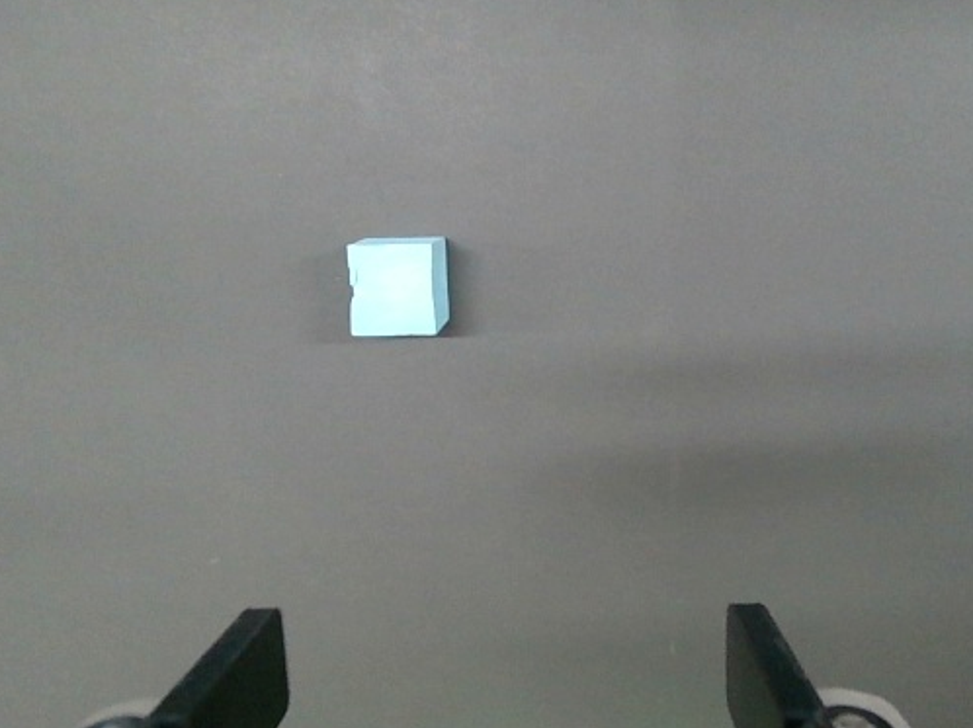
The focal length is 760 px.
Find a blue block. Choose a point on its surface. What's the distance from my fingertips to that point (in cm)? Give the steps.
Where the fingertips would meet: at (509, 655), depth ≈ 16.4 cm
Blue block: at (397, 272), depth ≈ 50.1 cm
Ahead = object depth - fingertip depth = 50.1 - 16.4 = 33.7 cm
Right of the fingertips ≈ -9.5 cm
Down from the fingertips ≈ -12.7 cm
Total distance = √(ahead² + right² + down²) = √(33.7² + (-9.5)² + (-12.7)²) = 37.2 cm
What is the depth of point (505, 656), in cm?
64.2
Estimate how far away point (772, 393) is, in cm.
58.4
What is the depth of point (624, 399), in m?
0.586
